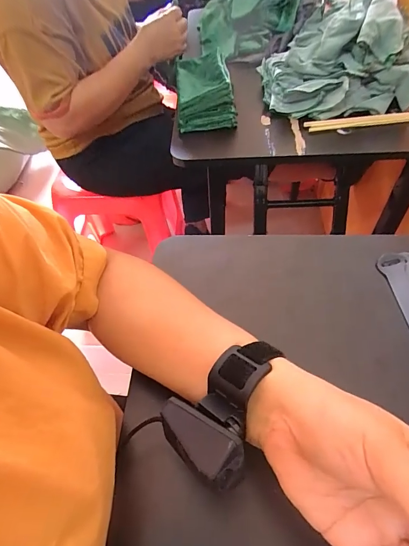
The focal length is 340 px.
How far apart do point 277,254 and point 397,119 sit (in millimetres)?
368

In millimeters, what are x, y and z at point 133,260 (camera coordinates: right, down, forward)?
(-72, -12, 347)

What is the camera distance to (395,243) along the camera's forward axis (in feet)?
1.362

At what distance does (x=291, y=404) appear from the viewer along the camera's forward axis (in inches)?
8.40

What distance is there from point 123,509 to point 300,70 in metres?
0.682

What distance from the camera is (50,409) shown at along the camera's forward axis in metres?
0.223

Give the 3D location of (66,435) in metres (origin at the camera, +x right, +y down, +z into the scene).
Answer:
(-0.090, 0.106, 0.224)

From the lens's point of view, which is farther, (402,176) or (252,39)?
(252,39)

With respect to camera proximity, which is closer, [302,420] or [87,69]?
[302,420]

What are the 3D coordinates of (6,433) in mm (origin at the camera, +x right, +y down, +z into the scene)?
(-114, 92, 197)

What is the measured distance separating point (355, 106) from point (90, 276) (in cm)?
54.5

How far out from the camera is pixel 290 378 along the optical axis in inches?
9.01

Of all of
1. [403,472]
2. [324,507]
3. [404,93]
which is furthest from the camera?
[404,93]

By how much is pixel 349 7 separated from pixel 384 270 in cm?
49.3

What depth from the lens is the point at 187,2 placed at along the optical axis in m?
1.165

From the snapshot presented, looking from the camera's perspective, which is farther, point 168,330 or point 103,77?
point 103,77

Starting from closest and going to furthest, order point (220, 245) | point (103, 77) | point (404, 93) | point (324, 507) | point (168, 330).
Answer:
point (324, 507)
point (168, 330)
point (220, 245)
point (404, 93)
point (103, 77)

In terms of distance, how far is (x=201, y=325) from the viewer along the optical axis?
0.277 metres

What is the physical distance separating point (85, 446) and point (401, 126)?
0.650 meters

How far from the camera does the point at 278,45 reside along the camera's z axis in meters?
0.723

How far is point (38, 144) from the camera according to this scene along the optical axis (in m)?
1.535

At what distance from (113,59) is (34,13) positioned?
0.145 metres

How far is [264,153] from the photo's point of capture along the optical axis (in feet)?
1.815
